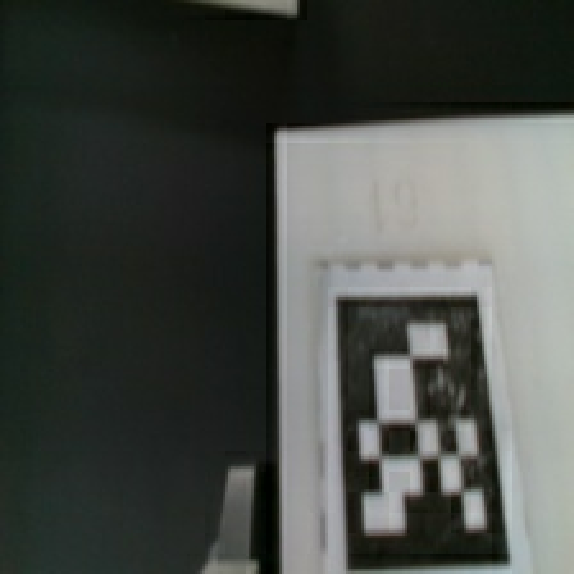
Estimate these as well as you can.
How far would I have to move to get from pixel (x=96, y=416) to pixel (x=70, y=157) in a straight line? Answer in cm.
6.7cm.

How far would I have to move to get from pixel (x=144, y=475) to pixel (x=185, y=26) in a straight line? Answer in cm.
11.4cm.

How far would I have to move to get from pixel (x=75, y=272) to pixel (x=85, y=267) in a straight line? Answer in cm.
0.5cm.

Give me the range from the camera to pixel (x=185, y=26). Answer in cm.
18.2cm.

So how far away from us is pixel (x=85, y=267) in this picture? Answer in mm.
183mm.

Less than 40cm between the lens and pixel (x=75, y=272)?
Yes.

